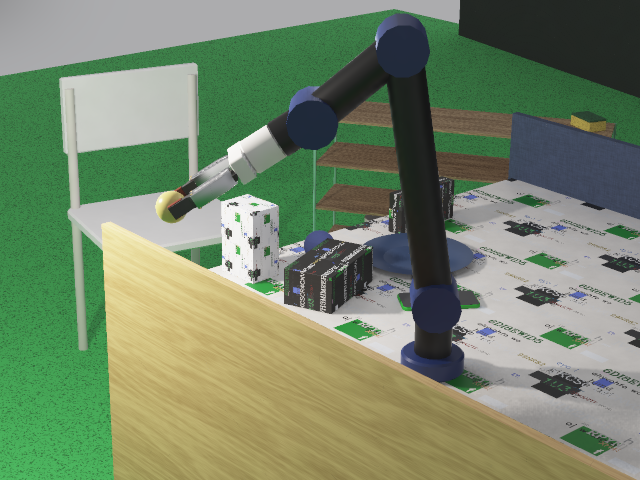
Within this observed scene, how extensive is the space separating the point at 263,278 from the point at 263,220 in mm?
127

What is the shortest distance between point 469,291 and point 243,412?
1.882 feet

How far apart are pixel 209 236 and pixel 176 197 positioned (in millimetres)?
1487

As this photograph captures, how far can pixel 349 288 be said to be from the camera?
267.0cm

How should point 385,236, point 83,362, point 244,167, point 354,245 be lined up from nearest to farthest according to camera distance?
point 244,167
point 354,245
point 385,236
point 83,362

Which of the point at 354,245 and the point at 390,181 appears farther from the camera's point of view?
the point at 390,181

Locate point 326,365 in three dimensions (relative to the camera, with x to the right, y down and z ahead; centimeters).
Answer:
(1.0, 20.3, 217.6)

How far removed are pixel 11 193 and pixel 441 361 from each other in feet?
11.385

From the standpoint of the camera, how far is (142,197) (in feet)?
13.318

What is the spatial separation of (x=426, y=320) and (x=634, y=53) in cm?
499.8

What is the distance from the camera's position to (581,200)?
128.12 inches

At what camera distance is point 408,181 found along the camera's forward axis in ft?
7.362

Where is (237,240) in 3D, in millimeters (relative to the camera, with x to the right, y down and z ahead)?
(-168, 1, 2749)

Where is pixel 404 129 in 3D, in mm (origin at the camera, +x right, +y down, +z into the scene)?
(138, -181, 2209)

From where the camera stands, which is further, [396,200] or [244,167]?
[396,200]

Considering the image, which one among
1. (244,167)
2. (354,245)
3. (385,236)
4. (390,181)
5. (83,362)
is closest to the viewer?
(244,167)

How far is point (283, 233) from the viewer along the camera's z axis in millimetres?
5083

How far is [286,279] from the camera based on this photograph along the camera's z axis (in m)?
2.635

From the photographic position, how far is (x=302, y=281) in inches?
103.11

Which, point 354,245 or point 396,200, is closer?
point 354,245

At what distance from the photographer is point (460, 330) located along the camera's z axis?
8.371 ft

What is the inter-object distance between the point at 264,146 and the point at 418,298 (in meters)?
0.368

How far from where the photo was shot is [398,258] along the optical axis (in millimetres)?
2878
